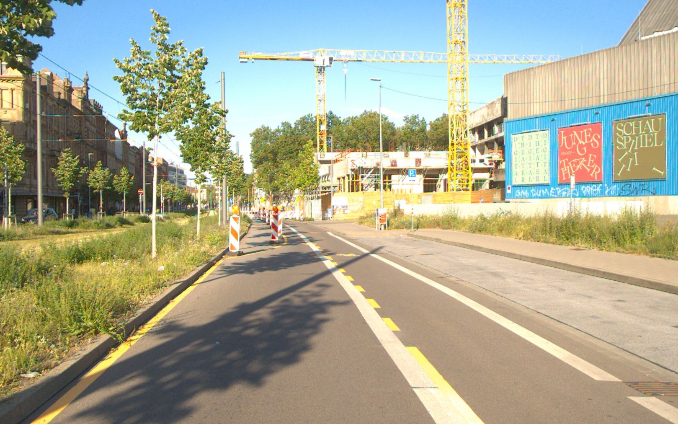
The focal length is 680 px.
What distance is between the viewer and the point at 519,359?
23.4ft

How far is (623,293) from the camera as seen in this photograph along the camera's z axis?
1181 centimetres

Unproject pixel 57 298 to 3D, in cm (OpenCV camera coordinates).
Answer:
(-316, 92, 751)

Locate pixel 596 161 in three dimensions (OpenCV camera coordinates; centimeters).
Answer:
(1982, -367, 5244)

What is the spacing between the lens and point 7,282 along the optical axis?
10.00 m

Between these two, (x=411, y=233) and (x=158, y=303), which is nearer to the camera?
(x=158, y=303)

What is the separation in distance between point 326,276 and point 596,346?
25.7 feet

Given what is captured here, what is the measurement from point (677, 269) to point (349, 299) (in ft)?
23.6

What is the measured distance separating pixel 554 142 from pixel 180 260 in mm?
45555

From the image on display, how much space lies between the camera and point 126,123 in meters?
17.9

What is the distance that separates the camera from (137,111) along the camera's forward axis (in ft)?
58.8

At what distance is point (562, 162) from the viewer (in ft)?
182

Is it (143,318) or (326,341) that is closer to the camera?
(326,341)

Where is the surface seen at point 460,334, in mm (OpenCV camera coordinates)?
(1511, 1457, 8475)

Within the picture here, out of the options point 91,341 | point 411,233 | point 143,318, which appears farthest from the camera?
point 411,233

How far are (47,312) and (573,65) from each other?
79.6 m

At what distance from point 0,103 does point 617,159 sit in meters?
67.4

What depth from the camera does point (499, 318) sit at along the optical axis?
32.0 ft

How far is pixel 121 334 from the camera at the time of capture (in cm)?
742

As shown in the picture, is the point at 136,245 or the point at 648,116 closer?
the point at 136,245

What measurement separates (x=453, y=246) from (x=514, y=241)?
221 centimetres

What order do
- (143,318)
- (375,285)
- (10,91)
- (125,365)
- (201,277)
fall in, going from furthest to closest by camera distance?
(10,91) → (201,277) → (375,285) → (143,318) → (125,365)

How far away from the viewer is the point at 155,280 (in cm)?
1219
